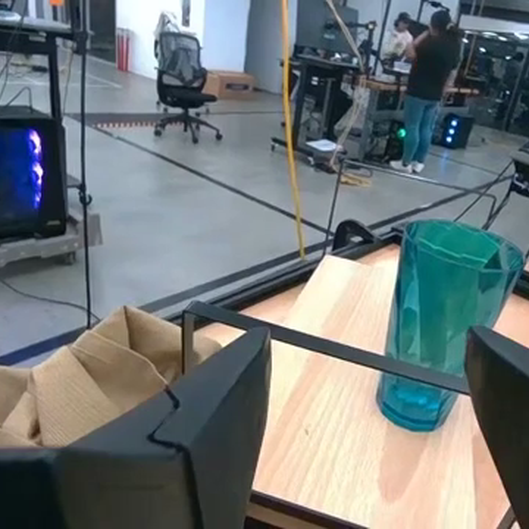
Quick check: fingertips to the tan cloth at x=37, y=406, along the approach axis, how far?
about 0.144 metres

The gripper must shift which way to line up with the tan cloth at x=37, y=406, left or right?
left

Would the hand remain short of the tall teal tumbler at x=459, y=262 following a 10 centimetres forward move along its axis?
yes

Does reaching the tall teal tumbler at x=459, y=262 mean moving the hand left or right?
right

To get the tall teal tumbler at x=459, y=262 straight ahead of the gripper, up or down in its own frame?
down

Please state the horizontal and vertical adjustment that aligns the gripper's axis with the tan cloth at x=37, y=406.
0.187 metres to the left and 0.121 metres down

